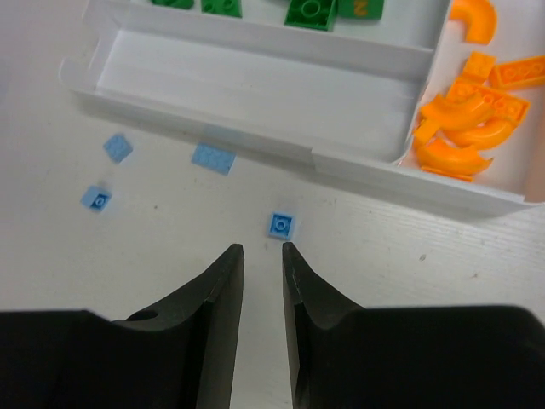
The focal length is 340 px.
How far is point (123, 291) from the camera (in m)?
0.25
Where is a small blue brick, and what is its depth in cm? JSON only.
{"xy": [216, 159], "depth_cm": 25.3}
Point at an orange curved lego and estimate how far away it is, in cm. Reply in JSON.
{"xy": [456, 161], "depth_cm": 20.9}
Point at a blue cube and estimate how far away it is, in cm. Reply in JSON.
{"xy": [95, 199], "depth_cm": 25.8}
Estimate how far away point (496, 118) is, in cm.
20.7
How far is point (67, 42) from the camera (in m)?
0.30
